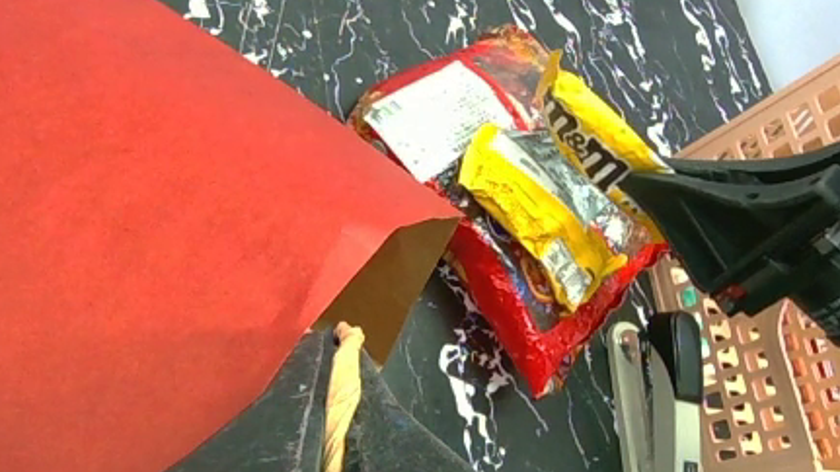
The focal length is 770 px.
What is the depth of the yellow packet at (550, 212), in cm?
49.2
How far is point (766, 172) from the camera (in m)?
0.40
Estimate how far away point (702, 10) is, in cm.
84.7
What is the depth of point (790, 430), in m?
0.49
